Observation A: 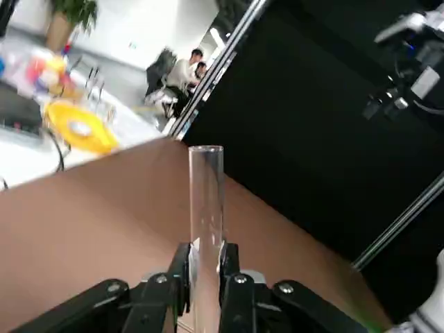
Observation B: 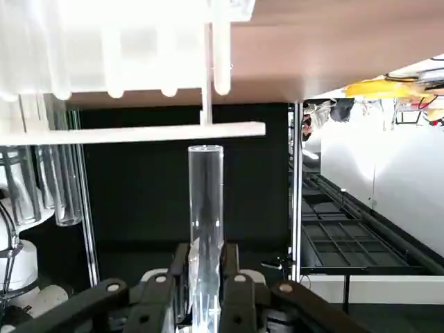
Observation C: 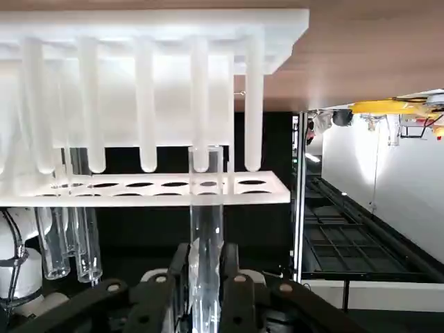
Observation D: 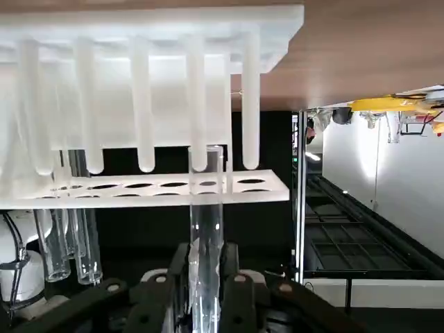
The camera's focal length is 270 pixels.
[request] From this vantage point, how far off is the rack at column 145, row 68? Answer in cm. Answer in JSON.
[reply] {"answer_cm": 13.9}
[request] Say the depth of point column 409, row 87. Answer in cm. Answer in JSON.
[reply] {"answer_cm": 45.1}
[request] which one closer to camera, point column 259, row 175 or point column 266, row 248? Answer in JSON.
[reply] {"answer": "point column 259, row 175"}
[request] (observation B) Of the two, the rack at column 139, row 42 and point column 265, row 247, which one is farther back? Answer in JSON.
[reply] {"answer": "point column 265, row 247"}
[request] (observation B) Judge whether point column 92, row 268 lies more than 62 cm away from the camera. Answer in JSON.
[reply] {"answer": true}
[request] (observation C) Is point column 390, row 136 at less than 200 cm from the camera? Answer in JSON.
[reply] {"answer": true}
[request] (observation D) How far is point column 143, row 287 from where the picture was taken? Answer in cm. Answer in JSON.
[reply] {"answer_cm": 10.4}
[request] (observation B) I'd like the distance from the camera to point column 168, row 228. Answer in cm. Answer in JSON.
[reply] {"answer_cm": 147.9}
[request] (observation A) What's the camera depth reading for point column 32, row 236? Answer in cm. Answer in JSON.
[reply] {"answer_cm": 41.7}
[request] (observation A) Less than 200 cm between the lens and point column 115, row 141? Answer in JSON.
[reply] {"answer": true}
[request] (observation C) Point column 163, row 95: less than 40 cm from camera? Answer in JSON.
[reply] {"answer": true}
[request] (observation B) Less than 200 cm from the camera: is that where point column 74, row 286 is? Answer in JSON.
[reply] {"answer": true}
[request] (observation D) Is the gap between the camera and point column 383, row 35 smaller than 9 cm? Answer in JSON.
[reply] {"answer": false}
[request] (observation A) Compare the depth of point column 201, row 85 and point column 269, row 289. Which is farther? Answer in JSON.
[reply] {"answer": "point column 201, row 85"}
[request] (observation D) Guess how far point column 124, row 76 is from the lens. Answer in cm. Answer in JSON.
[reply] {"answer_cm": 17.4}
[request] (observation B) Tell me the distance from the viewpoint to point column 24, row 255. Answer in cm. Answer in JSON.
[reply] {"answer_cm": 80.1}
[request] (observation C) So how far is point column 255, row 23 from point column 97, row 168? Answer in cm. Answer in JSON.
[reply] {"answer_cm": 11.1}
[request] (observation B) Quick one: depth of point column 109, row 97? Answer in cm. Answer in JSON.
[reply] {"answer_cm": 84.4}
